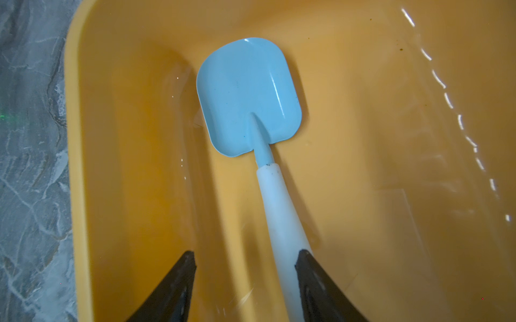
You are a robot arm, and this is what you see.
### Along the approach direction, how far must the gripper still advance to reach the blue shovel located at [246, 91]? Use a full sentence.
The blue shovel located at [246, 91] lies ahead of the gripper tips, along the gripper axis, by 3.6 in.

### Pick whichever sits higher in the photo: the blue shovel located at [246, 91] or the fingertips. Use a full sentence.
In the photo, the blue shovel located at [246, 91] appears higher than the fingertips.

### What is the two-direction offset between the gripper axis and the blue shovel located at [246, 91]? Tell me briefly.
You'd move 0.2 in to the left and 2.7 in up.

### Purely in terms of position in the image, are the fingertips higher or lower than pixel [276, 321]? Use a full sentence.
The fingertips are higher in the image.

